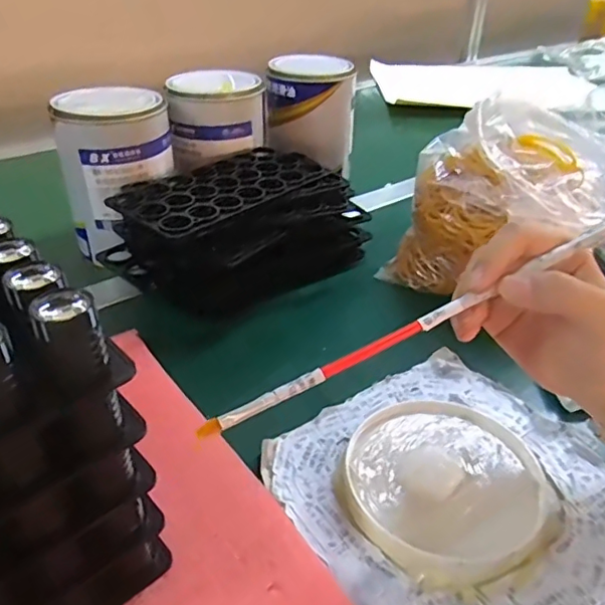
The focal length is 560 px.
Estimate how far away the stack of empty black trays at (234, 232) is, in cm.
53.5
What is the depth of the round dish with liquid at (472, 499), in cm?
34.6
